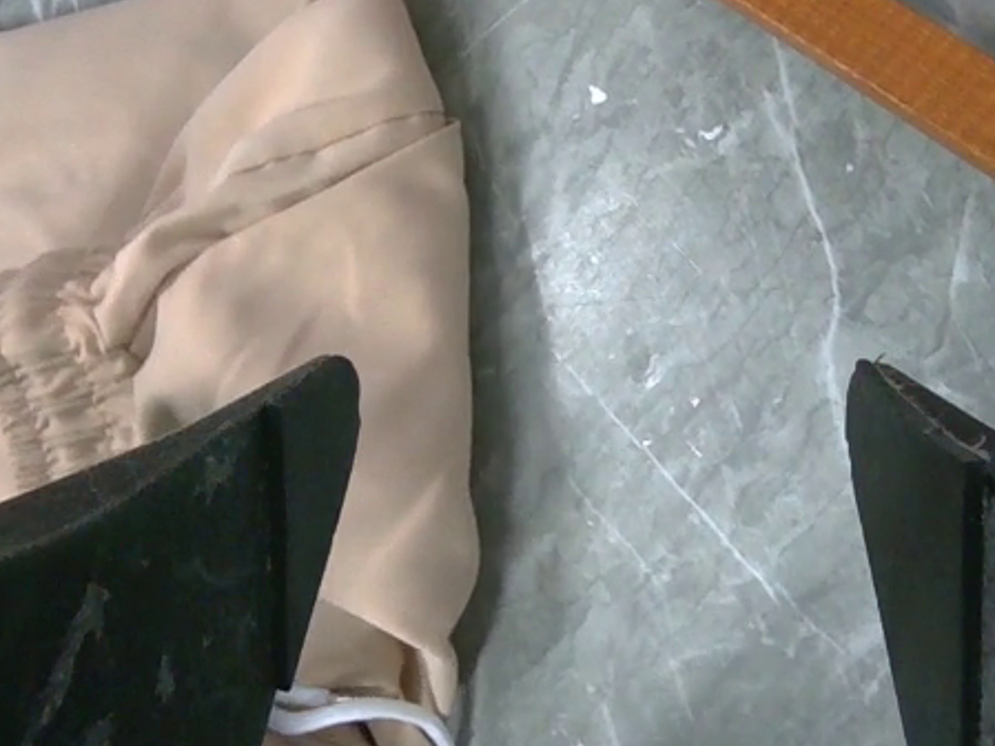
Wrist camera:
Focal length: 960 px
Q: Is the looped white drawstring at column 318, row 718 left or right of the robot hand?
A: left
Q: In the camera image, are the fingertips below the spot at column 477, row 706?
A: no
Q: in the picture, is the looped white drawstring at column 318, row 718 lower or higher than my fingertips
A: lower
